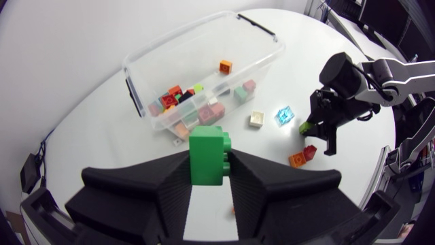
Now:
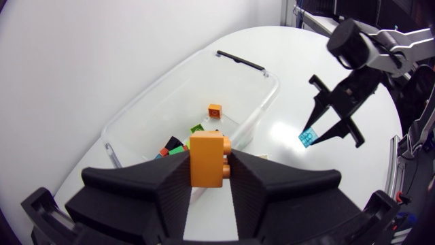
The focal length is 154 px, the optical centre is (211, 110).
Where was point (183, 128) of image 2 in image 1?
[194, 77]
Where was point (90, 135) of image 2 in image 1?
[104, 74]
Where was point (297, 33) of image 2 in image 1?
[319, 26]
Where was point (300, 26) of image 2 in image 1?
[324, 21]
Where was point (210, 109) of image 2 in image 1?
[221, 64]
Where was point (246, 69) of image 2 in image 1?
[259, 32]
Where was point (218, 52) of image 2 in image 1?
[239, 15]
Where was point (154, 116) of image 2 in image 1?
[172, 56]
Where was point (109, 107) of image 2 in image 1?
[128, 50]
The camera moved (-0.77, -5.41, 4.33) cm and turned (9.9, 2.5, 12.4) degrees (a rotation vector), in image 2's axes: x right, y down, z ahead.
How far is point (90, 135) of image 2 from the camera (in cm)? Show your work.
Same point in image 1: (104, 74)
Lens distortion: too large to triangulate
Estimated depth ≈ 42.2 cm
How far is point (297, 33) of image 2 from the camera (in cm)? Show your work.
Same point in image 1: (319, 26)
Lens distortion: too large to triangulate
Estimated depth ≈ 67.2 cm
